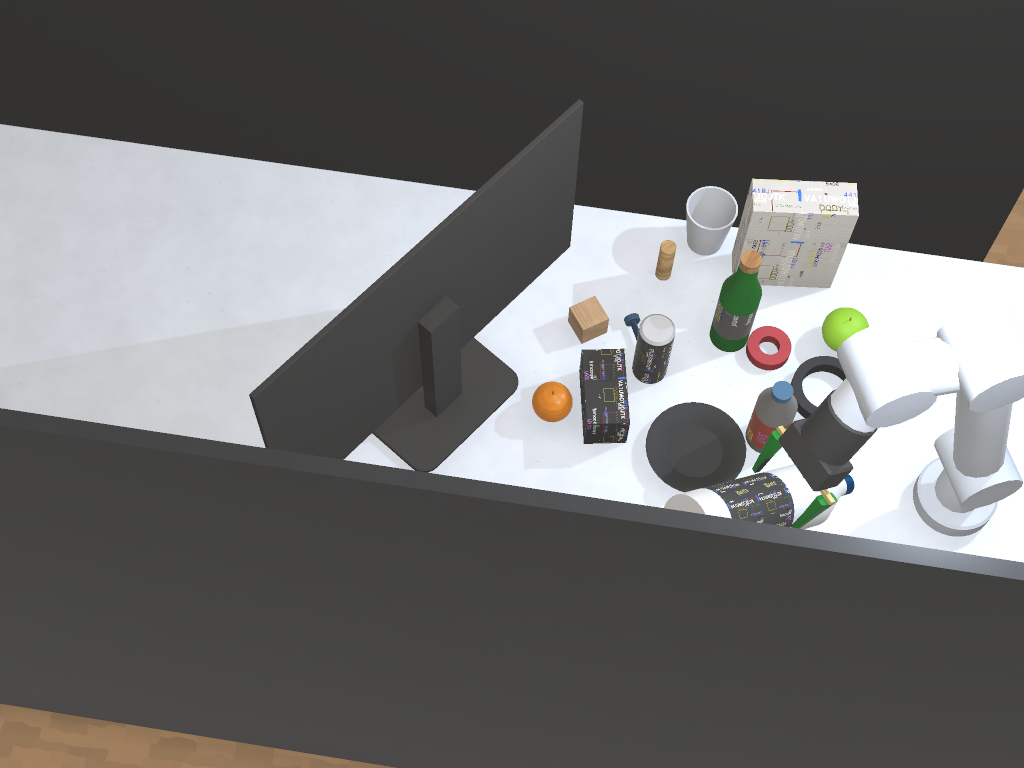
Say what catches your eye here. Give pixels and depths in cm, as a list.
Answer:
- box [797,230]: 231.7 cm
- bottle [737,305]: 228.6 cm

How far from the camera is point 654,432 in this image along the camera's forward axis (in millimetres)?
2334

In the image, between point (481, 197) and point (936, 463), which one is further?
point (936, 463)

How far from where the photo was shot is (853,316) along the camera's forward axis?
7.774ft

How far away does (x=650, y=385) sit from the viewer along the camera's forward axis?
238.5 cm

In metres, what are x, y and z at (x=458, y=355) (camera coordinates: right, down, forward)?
(-0.077, -0.041, 2.244)

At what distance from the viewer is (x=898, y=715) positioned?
7.009 ft

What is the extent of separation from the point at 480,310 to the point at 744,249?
1.383 feet

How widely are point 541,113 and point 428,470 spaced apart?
79.5cm

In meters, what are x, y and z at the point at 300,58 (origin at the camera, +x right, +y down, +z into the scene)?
(-0.373, -0.574, 2.753)

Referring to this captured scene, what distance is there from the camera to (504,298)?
2320 mm

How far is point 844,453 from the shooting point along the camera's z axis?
76.60 inches

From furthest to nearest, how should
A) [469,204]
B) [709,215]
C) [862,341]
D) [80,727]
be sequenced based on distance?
1. [80,727]
2. [709,215]
3. [469,204]
4. [862,341]

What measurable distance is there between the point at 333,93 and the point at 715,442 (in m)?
1.01

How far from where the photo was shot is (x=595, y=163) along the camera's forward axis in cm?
289.9

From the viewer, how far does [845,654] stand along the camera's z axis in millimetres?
1939

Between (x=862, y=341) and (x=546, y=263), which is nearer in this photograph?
(x=862, y=341)

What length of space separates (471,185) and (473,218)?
3.320ft
